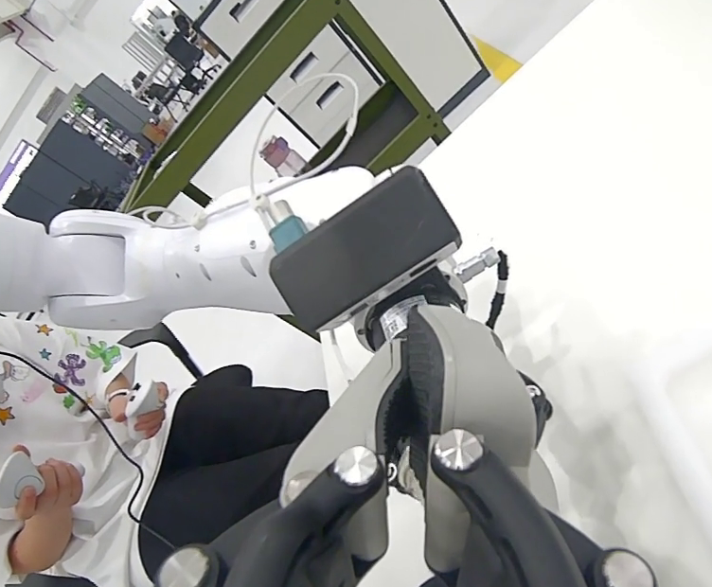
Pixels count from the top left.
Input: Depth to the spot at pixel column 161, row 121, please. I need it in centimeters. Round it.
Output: Approximately 513 centimeters.
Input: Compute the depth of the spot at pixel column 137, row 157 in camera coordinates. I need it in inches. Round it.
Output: Approximately 198 inches.
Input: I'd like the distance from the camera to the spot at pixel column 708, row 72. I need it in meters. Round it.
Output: Approximately 0.35 meters.
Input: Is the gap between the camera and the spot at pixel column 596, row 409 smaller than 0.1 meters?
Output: No.
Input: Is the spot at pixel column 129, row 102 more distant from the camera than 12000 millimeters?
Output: No.
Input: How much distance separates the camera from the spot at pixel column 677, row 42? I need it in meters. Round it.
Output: Approximately 0.39 meters.
